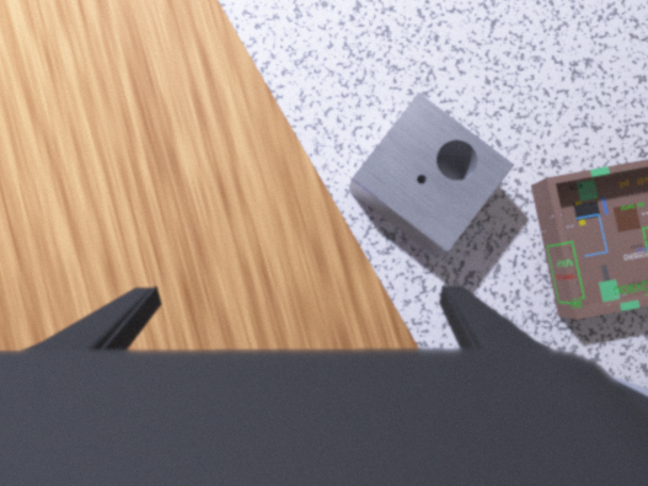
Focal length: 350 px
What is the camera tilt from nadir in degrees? 6
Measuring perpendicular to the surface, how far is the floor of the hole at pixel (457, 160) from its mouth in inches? 1
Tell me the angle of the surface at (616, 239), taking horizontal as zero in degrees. 0
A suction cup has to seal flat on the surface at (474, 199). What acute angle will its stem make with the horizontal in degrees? 90
